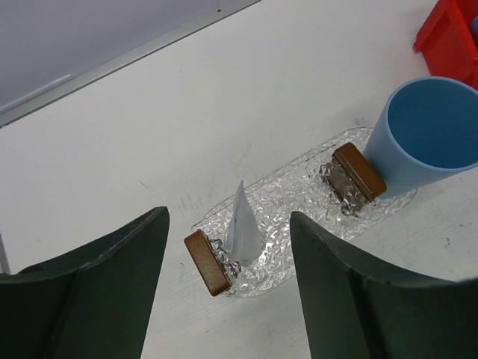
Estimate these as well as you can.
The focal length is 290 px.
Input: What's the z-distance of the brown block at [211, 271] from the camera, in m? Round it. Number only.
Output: 0.26
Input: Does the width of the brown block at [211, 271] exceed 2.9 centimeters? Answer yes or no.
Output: No.
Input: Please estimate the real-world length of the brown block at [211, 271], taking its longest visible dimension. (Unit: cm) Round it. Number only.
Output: 6
